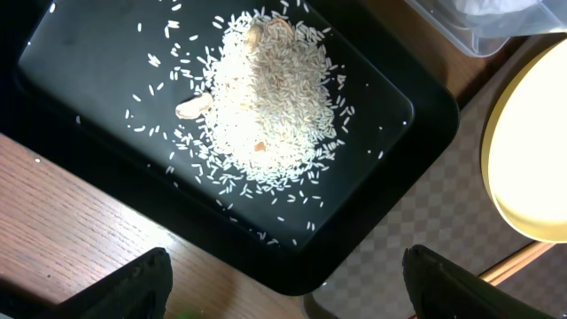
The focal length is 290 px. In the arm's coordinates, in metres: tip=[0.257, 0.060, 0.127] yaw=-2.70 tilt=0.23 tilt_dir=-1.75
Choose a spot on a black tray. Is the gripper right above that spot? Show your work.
Black tray: pixel (83, 70)
Spot straight below the gripper: (261, 157)
Gap right in the image: about -0.119 m
Gap up in the image: about 0.063 m
Image right, in the arm's axes = (cos(yaw), sin(yaw)) = (cos(-2.70), sin(-2.70)) = (-0.904, -0.427)
Image up, in the arm's axes = (-sin(yaw), cos(yaw)) = (0.427, -0.904)
Move = gap right * image right + gap up * image up = -0.119 * (-0.904, -0.427) + 0.063 * (0.427, -0.904) = (0.134, -0.006) m
Goal = tip + move = (0.257, 0.060) + (0.134, -0.006) = (0.391, 0.054) m
Length of the move = sqrt(0.134^2 + (-0.006)^2) = 0.134 m
Lined up (within 0.02 m)? 0.134 >= 0.02, so no
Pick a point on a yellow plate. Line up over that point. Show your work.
Yellow plate: pixel (524, 141)
Spot straight below the gripper: (261, 157)
Gap right in the image: about 0.225 m
Gap up in the image: about 0.011 m
Image right, in the arm's axes = (cos(yaw), sin(yaw)) = (cos(-2.70), sin(-2.70)) = (-0.904, -0.427)
Image up, in the arm's axes = (-sin(yaw), cos(yaw)) = (0.427, -0.904)
Move = gap right * image right + gap up * image up = 0.225 * (-0.904, -0.427) + 0.011 * (0.427, -0.904) = (-0.199, -0.106) m
Goal = tip + move = (0.257, 0.060) + (-0.199, -0.106) = (0.058, -0.046) m
Length of the move = sqrt((-0.199)^2 + (-0.106)^2) = 0.225 m
Lined up to begin with (within 0.02 m)? 0.225 >= 0.02, so no
